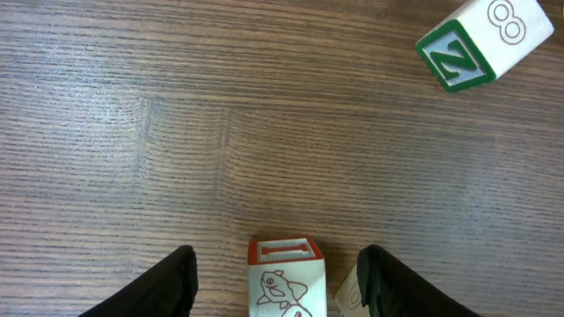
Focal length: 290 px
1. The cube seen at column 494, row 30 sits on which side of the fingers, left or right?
right
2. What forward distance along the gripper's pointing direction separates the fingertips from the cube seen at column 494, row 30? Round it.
around 5 cm
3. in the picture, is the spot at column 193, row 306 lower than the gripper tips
yes
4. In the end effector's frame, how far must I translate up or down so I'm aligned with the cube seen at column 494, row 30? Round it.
7 cm up
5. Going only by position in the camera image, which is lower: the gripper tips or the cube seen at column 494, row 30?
the gripper tips
